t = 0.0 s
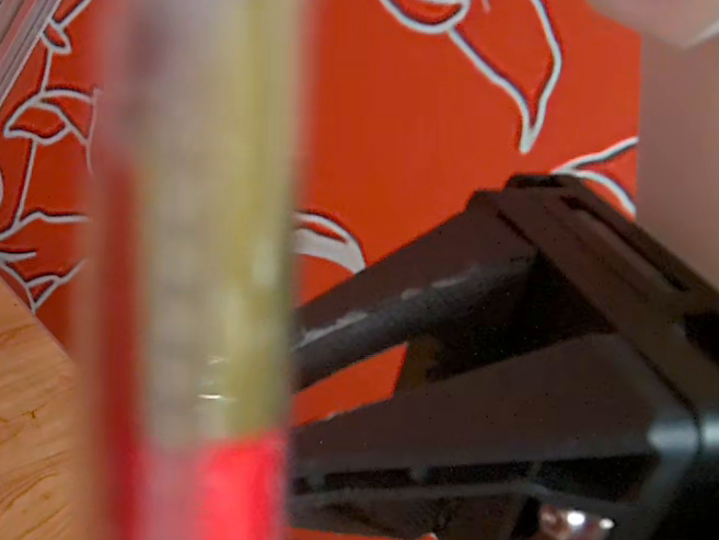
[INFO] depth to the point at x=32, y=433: 52.5 cm.
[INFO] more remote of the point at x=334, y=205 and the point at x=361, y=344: The point at x=334, y=205.
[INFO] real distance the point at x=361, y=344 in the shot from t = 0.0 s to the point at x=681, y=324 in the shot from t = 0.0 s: 4.9 cm.
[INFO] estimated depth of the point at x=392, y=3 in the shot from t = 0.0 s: 66.1 cm.
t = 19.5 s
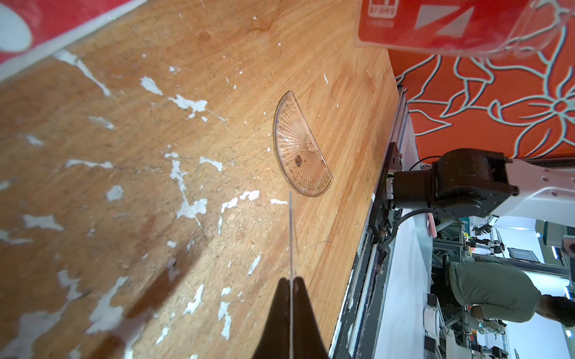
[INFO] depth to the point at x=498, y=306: 154.1 cm.
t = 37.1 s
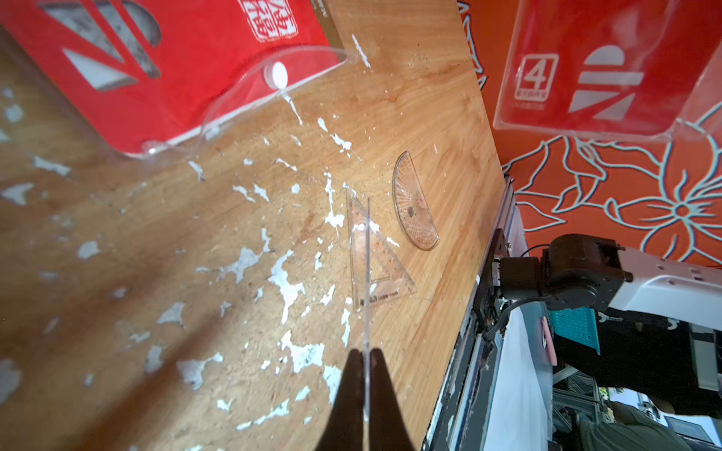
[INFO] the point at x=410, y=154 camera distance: 26.4 cm.
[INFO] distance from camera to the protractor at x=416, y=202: 25.6 cm.
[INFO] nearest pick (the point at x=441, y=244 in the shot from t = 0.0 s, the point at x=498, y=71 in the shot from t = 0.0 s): The point at x=441, y=244 in the shot from t = 0.0 s.
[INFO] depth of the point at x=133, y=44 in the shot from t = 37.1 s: 8.9 cm.
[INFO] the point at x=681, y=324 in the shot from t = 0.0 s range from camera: 13.3 cm.
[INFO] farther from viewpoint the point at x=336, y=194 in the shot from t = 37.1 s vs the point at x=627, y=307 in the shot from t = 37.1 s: The point at x=627, y=307 in the shot from t = 37.1 s.
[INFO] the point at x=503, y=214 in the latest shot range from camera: 52.0 cm.
